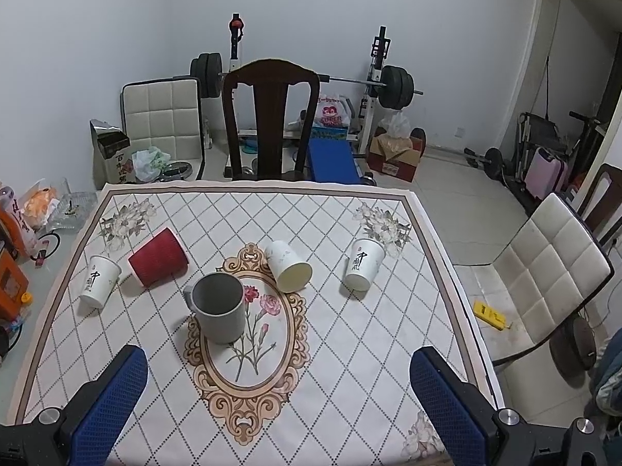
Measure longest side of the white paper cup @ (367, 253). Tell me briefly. Approximately 11.0 cm.
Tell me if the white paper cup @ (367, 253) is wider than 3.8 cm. Yes.
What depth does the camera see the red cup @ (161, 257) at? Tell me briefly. Roughly 57.9 cm.
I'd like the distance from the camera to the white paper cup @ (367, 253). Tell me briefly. Close to 61.1 cm.
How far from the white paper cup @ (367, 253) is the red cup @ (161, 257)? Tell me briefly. Straight line: 40.0 cm.
